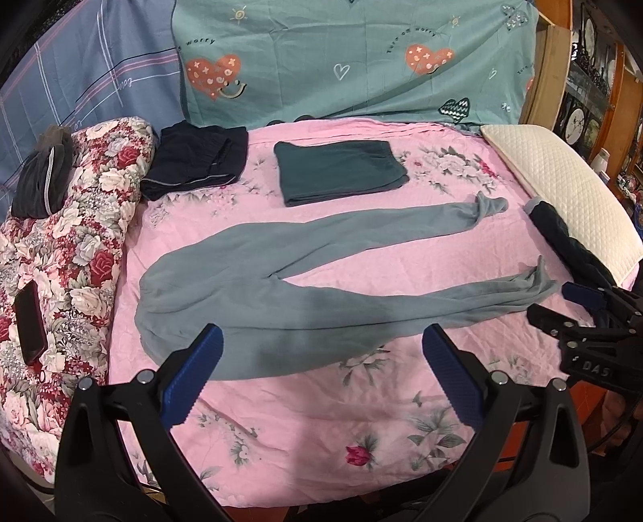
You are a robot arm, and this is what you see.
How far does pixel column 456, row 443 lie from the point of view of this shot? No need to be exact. 195 millimeters.
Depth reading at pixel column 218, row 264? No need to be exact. 357 millimeters.
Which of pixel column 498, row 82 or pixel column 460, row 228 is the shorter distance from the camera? Pixel column 460, row 228.
